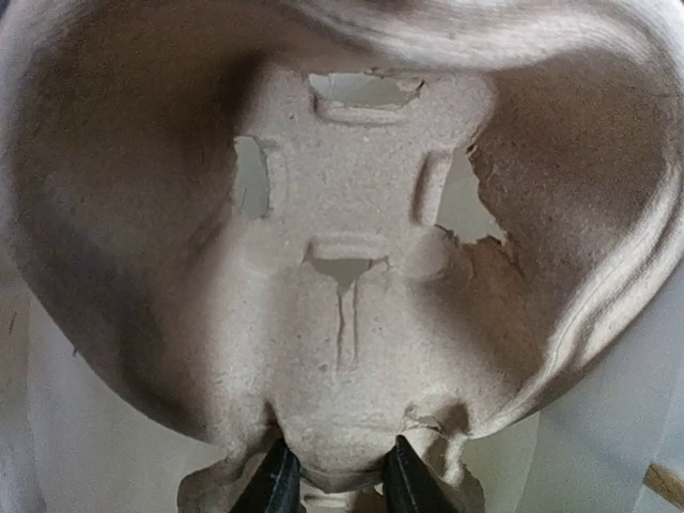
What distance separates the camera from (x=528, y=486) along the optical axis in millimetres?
277

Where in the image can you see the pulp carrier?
(353,203)

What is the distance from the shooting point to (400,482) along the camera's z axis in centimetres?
6.8

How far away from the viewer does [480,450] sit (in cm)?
28.3

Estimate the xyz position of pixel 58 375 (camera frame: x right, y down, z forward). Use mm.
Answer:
(-290, 124, 298)

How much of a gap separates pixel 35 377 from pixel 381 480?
41.8 centimetres

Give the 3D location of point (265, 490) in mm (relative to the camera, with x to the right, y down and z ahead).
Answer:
(-14, 48, 65)

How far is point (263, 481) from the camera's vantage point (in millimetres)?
68

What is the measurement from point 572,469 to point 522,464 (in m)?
0.064

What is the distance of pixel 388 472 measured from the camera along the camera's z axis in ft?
0.252

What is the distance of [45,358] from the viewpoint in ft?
0.992

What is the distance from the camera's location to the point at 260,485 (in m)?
0.066

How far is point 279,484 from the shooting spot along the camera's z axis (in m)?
0.068
